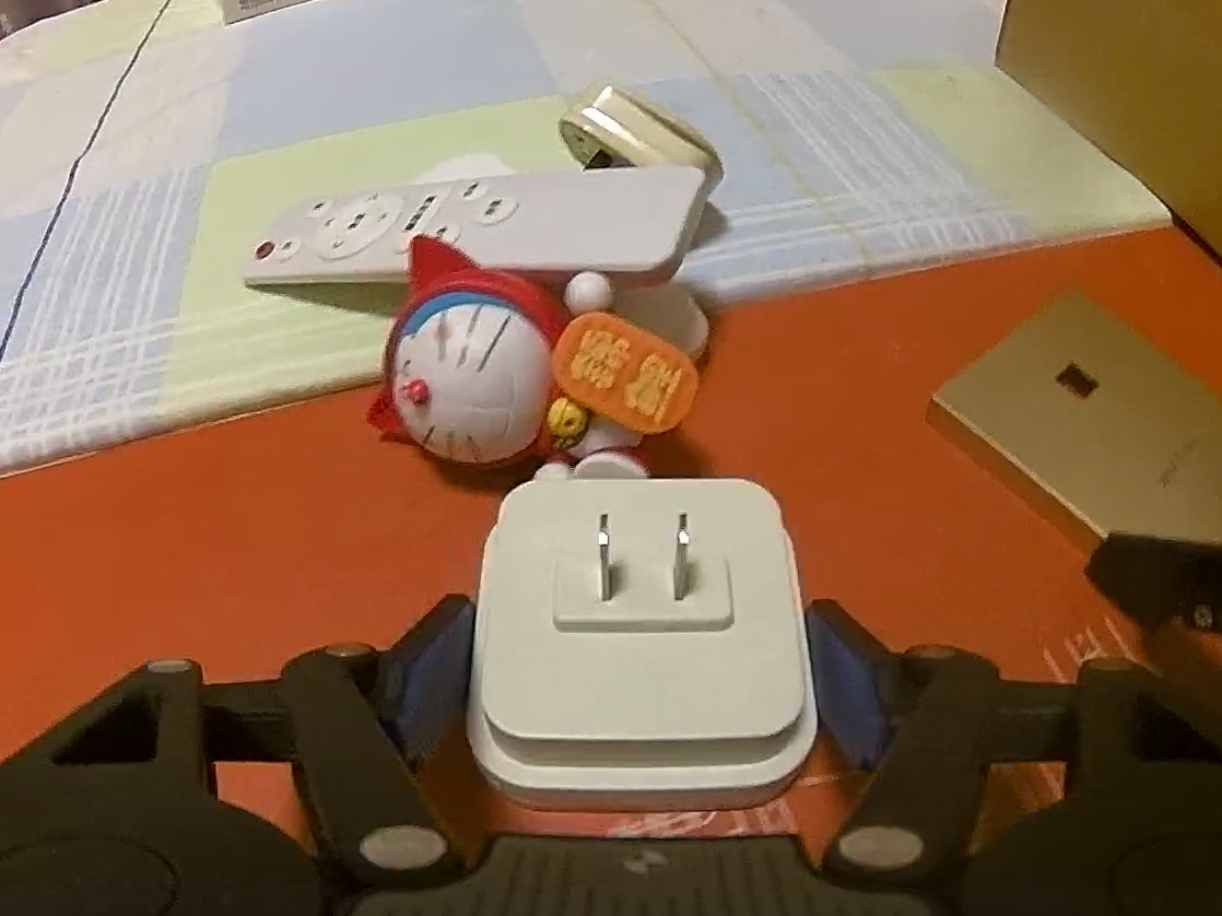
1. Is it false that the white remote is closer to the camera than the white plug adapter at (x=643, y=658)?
yes
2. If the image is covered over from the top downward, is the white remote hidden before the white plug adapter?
yes
